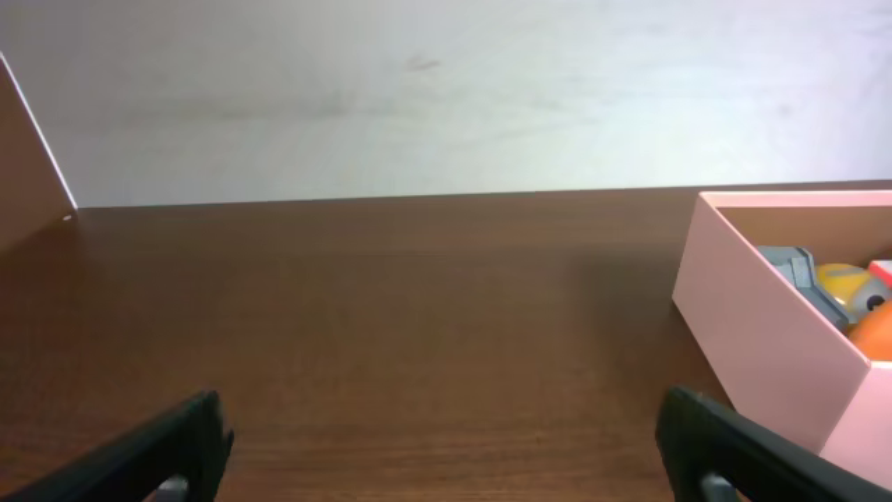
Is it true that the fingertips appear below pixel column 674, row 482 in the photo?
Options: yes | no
no

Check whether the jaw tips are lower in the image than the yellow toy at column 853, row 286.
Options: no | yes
yes

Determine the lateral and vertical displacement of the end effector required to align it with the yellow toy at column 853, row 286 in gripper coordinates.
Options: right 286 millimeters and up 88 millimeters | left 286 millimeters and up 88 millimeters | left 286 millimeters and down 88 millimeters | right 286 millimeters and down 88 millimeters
right 286 millimeters and down 88 millimeters

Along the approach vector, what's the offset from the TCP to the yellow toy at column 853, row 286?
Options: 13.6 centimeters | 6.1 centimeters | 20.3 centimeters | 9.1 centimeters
20.3 centimeters

